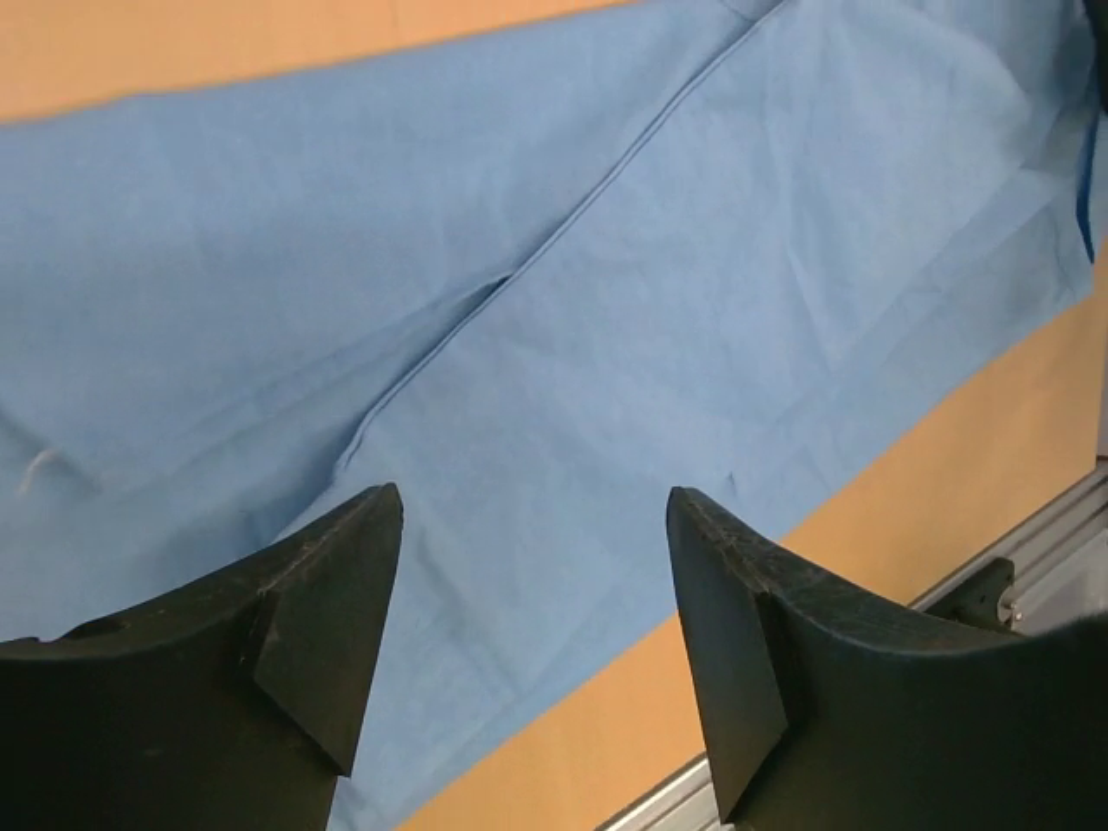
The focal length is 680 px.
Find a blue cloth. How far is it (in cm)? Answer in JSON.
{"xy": [544, 276], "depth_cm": 24.5}
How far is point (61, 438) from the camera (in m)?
0.177
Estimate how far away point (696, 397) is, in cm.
29.9
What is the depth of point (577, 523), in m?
0.276
